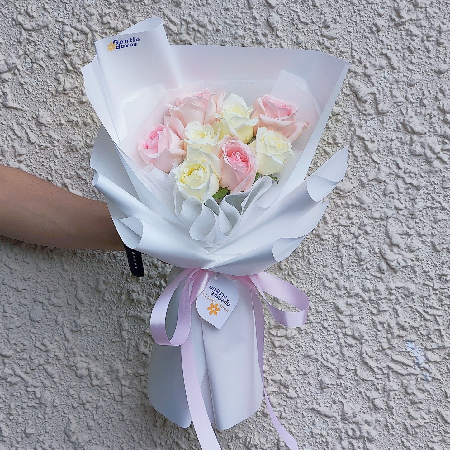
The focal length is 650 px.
**Question:** What distance is there between the folded paper wrap at 209,225 and the black watch at 134,261? Answer in metres. Tell me briefly.
**Answer:** About 0.19 m, straight-line.

**Question:** Is the paper gift tag small enough across to fit a 0.022 m opening?
**Answer:** No

**Question:** Along its longest axis, how long is the folded paper wrap at 209,225? Answer in metres. Tell me briefly.
**Answer:** 0.47 m or so.

**Question:** For the white paper cone at 211,366, is its width over 0.06 m?
**Answer:** Yes

**Question:** What's the camera depth reading for the paper gift tag? Answer in metres. Tell me briefly.
**Answer:** Close to 0.80 m.

